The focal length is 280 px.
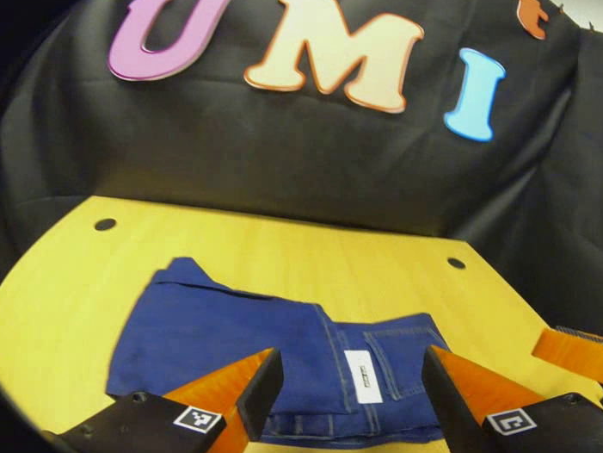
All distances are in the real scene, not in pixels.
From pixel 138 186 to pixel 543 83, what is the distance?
3.821 ft

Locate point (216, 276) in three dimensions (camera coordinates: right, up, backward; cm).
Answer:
(-14.4, -9.1, -43.6)

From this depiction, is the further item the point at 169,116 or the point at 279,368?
the point at 169,116

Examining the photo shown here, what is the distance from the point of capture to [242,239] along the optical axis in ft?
1.794

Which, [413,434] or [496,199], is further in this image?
[496,199]

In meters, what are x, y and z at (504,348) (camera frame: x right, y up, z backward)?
(0.358, -0.255, -0.352)

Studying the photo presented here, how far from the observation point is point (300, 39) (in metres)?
0.405

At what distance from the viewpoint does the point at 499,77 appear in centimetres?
48.1

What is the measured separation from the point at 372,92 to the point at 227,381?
573 millimetres

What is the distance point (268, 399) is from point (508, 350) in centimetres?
48.1

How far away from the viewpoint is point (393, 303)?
0.444 metres

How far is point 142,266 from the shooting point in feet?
1.369

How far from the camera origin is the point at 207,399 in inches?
3.43

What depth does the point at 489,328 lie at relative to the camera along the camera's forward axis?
0.403 m

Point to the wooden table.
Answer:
[66, 305]

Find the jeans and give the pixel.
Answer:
(289, 356)

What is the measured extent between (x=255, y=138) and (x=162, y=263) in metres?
0.316

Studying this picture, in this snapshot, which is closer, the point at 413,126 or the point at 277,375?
the point at 277,375

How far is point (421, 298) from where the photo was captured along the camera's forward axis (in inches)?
18.45
